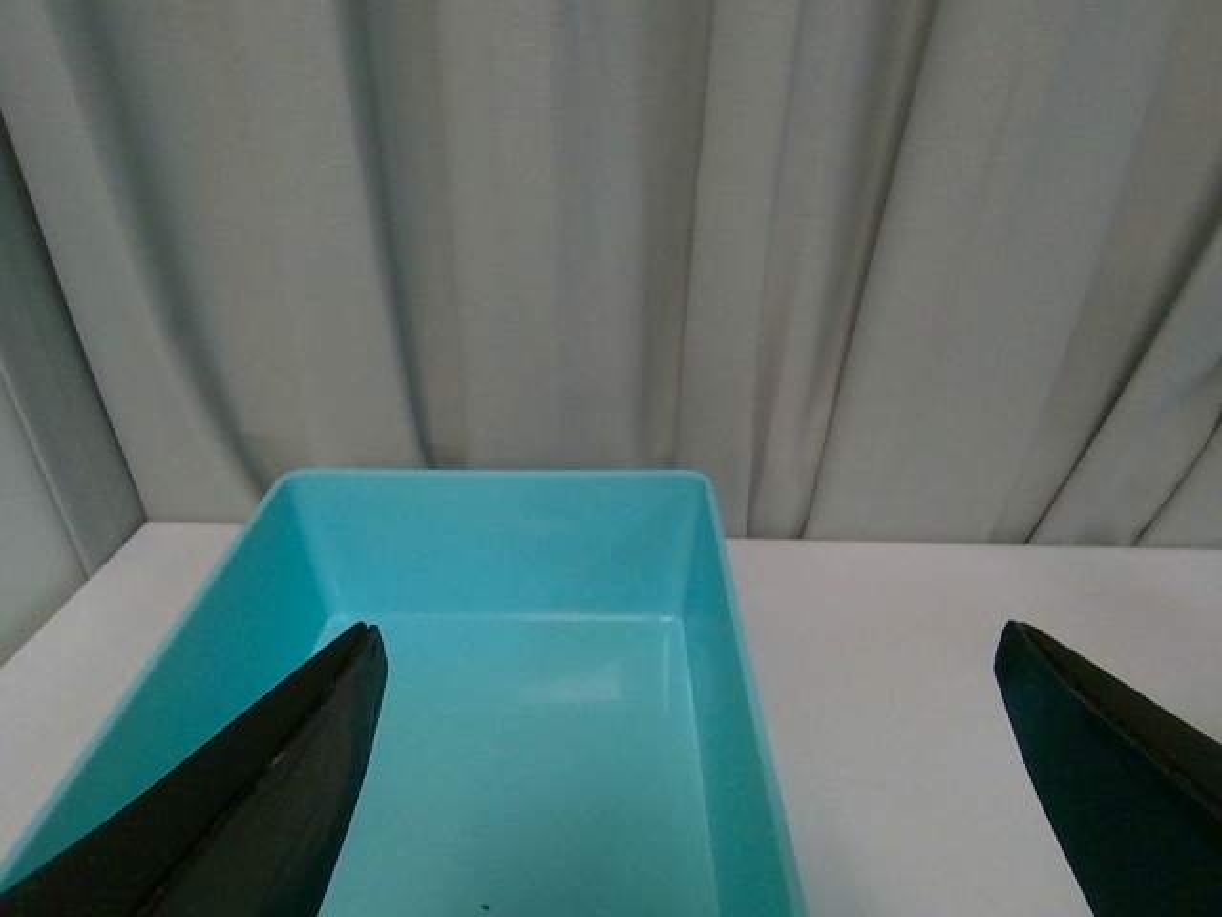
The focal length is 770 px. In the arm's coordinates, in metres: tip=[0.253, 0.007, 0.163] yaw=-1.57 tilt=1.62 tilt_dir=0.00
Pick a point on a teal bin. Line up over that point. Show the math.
Teal bin: pixel (736, 631)
Spot straight below the gripper: below the picture
Error right in the picture ≈ 0.046 m
Error up in the picture ≈ 0.163 m
Picture right, in the arm's axes = (cos(yaw), sin(yaw)) = (cos(-1.57), sin(-1.57)) = (0.001, -1.000)
Picture up, in the arm's axes = (-sin(yaw), cos(yaw)) = (1.000, 0.001)
Move = error right · picture right + error up · picture up = 0.046 · (0.001, -1.000) + 0.163 · (1.000, 0.001) = (0.163, -0.046) m
Target = tip + move = (0.253, 0.007) + (0.163, -0.046) = (0.416, -0.039) m
Length of the move = √(0.163² + (-0.046)²) = 0.169 m
Already lined up (within 0.02 m)? 0.169 ≥ 0.02, so no
